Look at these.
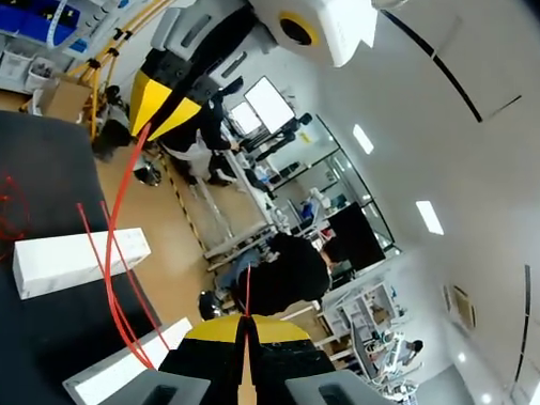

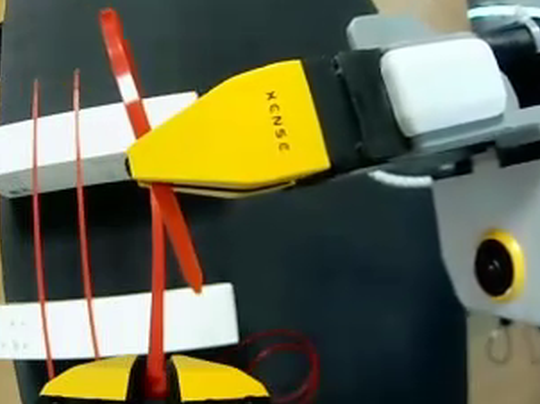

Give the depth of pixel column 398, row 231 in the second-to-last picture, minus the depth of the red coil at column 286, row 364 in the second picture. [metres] 4.53 m
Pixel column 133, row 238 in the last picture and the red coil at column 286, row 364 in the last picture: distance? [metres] 0.27 m
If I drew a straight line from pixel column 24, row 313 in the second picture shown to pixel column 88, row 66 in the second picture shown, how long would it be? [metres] 0.38 m
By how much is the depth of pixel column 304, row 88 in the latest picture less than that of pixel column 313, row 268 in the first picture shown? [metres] 1.35 m
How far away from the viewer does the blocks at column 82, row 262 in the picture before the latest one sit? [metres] 0.25 m
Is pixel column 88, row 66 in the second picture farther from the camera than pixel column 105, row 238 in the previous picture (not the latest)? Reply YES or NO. YES
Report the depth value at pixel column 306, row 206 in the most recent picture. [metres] 0.53 m
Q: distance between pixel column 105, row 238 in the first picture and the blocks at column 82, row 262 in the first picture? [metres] 0.07 m
